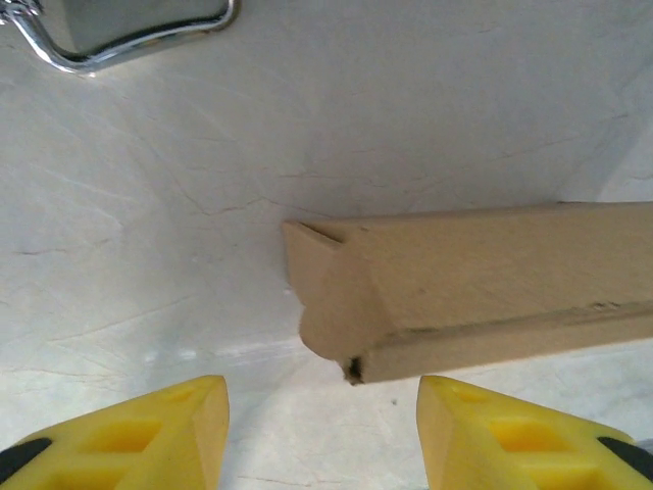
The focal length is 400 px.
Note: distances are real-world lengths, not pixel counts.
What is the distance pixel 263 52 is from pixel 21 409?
255 millimetres

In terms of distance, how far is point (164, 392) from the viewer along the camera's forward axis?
8.1 centimetres

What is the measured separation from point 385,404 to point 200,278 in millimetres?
161

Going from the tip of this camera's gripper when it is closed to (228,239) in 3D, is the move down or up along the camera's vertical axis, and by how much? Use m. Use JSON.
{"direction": "up", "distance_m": 0.039}

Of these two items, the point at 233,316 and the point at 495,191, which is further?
the point at 495,191

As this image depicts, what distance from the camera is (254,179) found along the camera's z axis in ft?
0.783

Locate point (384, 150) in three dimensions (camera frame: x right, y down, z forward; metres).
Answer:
(0.040, -0.060, 0.252)

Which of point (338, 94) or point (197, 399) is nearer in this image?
point (197, 399)

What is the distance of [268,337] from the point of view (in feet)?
0.857

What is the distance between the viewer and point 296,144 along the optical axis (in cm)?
24.0

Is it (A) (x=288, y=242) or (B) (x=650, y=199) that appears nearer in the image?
(A) (x=288, y=242)

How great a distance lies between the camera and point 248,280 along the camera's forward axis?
0.251 metres

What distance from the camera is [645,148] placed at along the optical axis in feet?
0.957

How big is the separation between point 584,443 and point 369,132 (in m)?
0.212

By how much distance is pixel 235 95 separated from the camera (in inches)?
8.92

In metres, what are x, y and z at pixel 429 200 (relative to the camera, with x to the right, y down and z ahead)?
(0.072, -0.030, 0.265)

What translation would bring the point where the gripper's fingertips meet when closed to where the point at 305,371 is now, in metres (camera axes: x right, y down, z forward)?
(-0.011, 0.050, 0.179)

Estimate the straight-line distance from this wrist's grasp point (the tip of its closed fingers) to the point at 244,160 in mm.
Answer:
172

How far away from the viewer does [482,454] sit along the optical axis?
60mm

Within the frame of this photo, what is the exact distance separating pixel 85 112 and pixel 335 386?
22.7cm

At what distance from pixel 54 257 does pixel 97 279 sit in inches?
0.99

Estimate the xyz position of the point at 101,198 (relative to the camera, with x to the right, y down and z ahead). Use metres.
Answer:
(-0.123, -0.027, 0.223)

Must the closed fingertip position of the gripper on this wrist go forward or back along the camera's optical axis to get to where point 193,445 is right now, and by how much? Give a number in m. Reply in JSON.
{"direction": "back", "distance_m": 0.023}

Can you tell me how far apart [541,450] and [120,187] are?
0.228 metres

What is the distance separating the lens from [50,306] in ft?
0.752

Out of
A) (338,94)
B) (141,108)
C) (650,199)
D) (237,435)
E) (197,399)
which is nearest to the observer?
(197,399)

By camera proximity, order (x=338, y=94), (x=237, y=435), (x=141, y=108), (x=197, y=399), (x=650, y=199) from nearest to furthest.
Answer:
1. (x=197, y=399)
2. (x=141, y=108)
3. (x=338, y=94)
4. (x=237, y=435)
5. (x=650, y=199)
